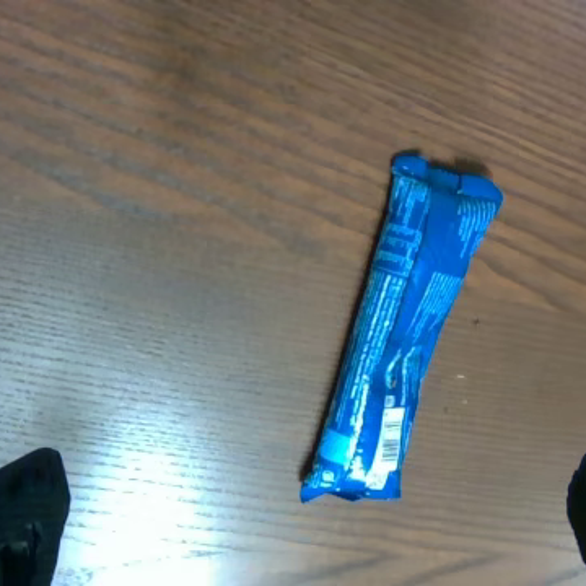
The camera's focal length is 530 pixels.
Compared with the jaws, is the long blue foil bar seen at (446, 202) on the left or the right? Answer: Right
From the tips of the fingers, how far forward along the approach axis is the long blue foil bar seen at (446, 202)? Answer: 19.2 centimetres
